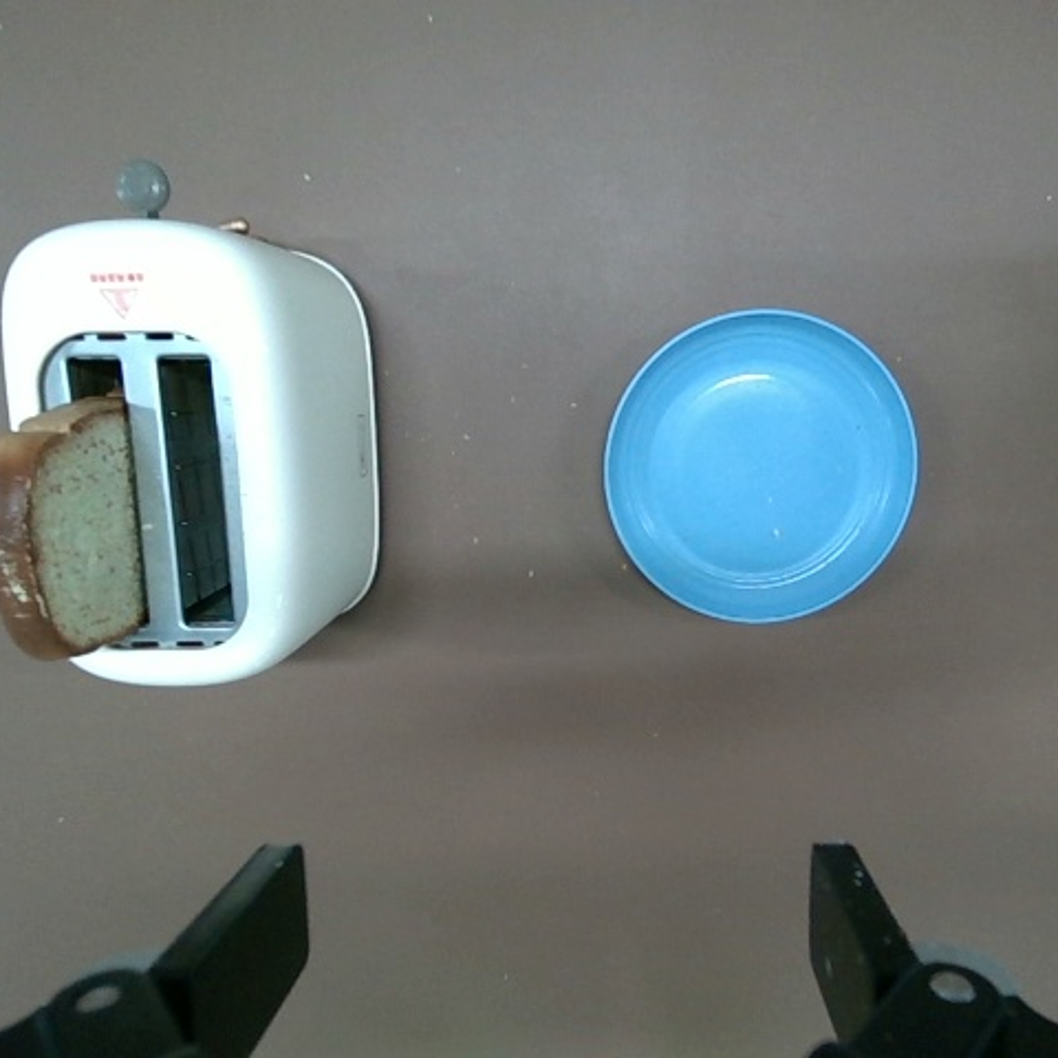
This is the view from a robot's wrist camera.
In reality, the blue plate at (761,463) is 7.9 inches wide.
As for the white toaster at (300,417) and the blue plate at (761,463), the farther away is the blue plate.
